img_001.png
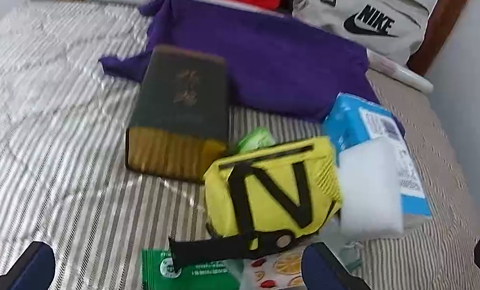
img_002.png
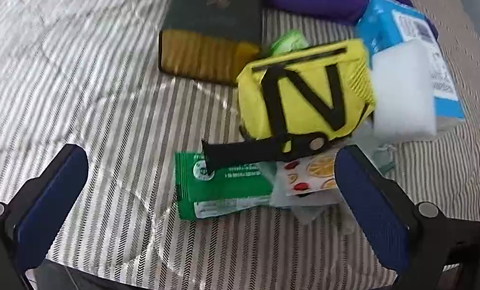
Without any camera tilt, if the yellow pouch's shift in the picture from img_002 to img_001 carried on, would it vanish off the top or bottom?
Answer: bottom
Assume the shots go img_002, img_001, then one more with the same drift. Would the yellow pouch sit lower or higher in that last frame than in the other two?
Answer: lower
